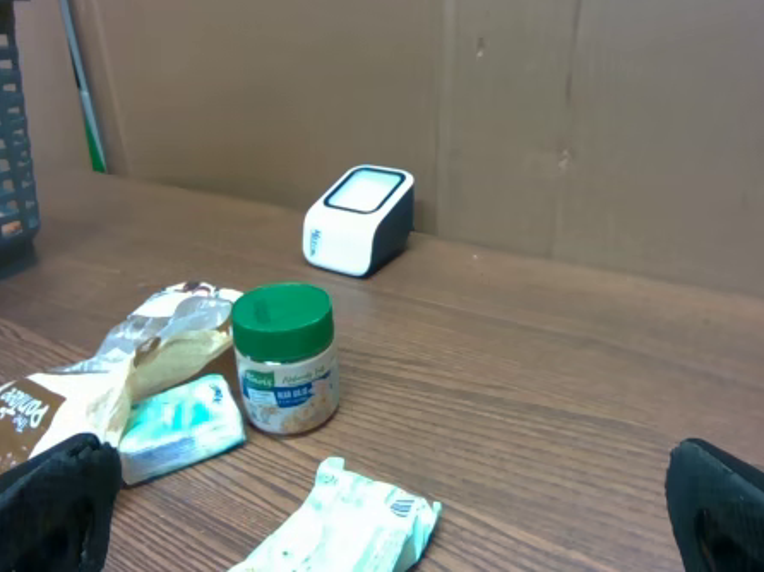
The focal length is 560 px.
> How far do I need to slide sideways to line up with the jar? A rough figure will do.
left by 3 inches
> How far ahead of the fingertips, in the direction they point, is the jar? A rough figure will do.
about 9 inches
